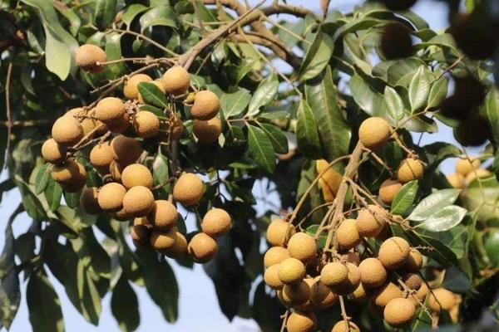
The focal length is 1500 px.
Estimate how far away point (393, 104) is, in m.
1.20
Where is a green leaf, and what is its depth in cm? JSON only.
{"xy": [308, 131], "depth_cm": 128.0}
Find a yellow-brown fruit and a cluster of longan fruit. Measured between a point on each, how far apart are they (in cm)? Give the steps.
Yellow-brown fruit: pixel (374, 132), depth ~ 113.3 cm
Cluster of longan fruit: pixel (131, 159), depth ~ 108.9 cm
Offset in the image plane ~ 18.1 cm
Depth offset = 113.3 - 108.9 = 4.4 cm
Straight-line distance = sqrt(offset in the image plane**2 + depth offset**2) = sqrt(18.1**2 + 4.4**2) = 18.6 cm
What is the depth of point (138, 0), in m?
1.39
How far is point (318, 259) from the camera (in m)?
1.07
